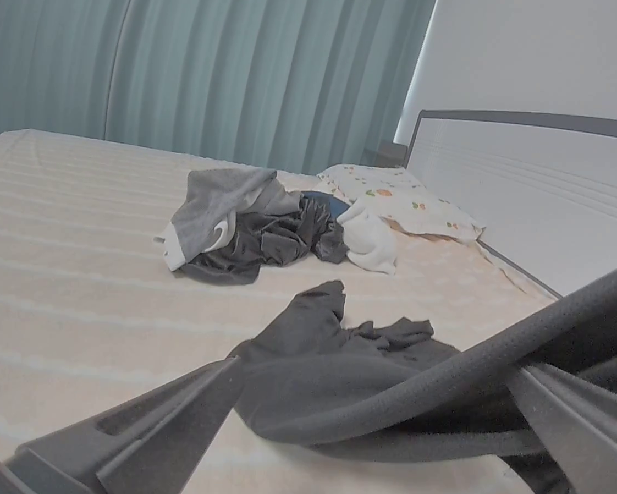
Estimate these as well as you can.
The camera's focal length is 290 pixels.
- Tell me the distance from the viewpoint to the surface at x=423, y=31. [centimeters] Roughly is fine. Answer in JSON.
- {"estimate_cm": 133}
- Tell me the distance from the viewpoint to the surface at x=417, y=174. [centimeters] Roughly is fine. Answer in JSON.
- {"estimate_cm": 123}
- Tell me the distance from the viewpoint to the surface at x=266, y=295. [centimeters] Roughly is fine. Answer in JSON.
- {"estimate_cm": 41}
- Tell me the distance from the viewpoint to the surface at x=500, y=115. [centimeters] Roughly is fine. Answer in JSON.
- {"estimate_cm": 72}
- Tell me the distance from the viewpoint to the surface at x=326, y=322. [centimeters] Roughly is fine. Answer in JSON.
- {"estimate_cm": 31}
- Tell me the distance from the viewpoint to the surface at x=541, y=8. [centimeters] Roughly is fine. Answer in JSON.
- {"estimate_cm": 53}
